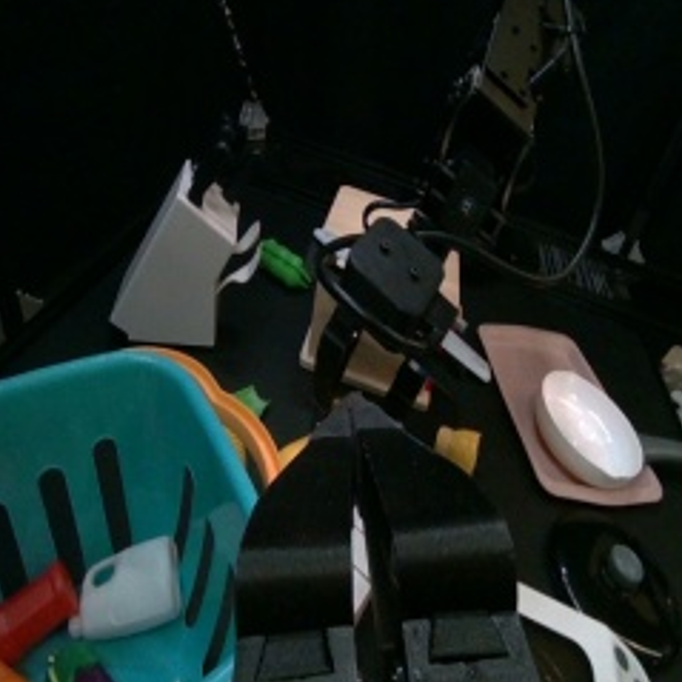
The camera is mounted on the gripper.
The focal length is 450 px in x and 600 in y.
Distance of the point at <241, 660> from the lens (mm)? 70 millimetres
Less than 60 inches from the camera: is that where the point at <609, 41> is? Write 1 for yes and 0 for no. 1
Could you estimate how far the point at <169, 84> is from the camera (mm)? 640 millimetres
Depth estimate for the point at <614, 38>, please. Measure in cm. 70.2 centimetres
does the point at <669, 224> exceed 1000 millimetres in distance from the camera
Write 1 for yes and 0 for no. 0
